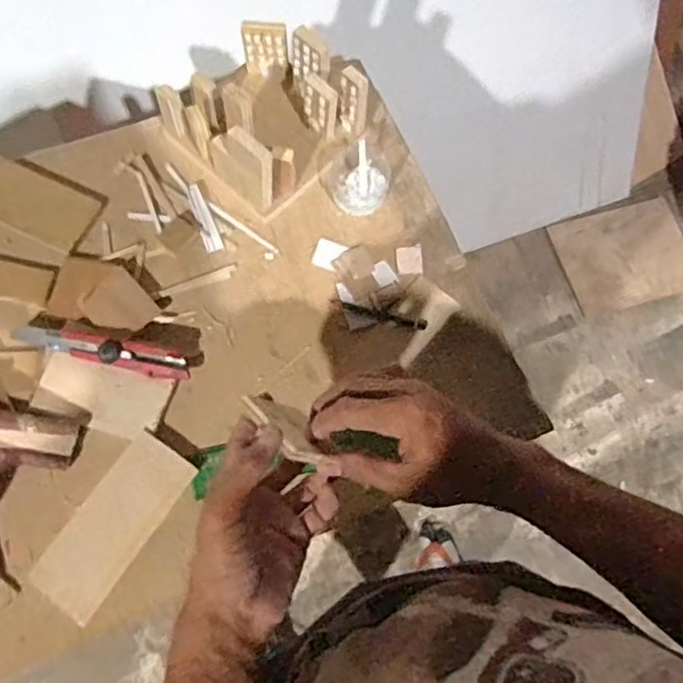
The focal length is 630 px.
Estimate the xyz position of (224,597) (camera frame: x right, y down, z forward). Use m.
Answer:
(-0.073, 0.157, 0.402)

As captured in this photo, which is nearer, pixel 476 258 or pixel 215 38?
pixel 215 38

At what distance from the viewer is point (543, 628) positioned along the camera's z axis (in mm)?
353

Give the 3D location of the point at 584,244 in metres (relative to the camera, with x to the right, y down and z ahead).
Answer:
(0.627, -0.255, 1.611)

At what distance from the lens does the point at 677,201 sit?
5.547ft

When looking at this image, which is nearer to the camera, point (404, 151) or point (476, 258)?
point (404, 151)

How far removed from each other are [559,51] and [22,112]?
43.27 inches

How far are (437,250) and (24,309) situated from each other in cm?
46.0

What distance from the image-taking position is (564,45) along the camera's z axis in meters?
1.339

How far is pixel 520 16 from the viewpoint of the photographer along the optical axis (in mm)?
1250

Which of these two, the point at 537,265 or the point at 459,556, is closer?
the point at 459,556

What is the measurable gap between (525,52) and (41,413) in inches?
47.11

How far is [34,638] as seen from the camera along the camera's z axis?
1.926ft

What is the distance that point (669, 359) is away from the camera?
1.528 meters

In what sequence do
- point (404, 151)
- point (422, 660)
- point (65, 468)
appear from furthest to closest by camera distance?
point (404, 151), point (65, 468), point (422, 660)

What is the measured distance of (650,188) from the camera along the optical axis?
171.3cm

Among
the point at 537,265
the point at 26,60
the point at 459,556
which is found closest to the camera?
the point at 26,60

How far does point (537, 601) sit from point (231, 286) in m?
0.448

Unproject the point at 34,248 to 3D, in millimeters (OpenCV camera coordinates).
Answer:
(-338, -104, 680)

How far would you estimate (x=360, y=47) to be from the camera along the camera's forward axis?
1.166 m

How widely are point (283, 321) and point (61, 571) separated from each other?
32.1cm

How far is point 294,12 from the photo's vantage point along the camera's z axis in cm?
107.8

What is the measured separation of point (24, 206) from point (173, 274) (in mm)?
190
